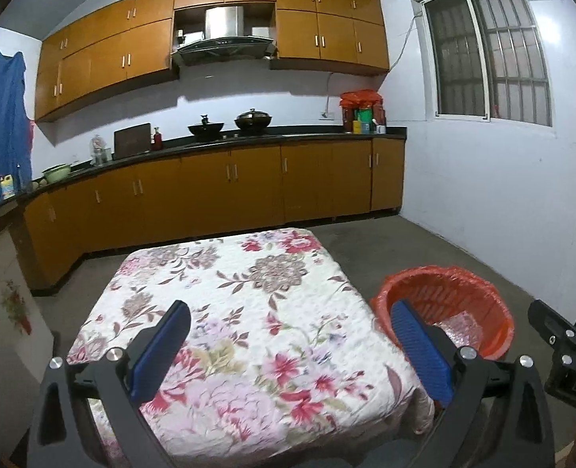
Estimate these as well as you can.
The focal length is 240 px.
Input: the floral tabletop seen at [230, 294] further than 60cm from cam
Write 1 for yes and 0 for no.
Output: 0
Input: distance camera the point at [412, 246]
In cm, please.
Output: approximately 165cm
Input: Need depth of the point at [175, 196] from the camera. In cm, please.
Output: approximately 170cm
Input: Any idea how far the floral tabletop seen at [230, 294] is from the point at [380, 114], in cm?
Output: approximately 236cm
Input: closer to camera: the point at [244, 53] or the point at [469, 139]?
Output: the point at [469, 139]
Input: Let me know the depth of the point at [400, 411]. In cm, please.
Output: approximately 22cm
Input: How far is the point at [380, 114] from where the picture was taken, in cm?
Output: approximately 211cm
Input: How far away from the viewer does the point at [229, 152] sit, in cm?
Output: approximately 169cm
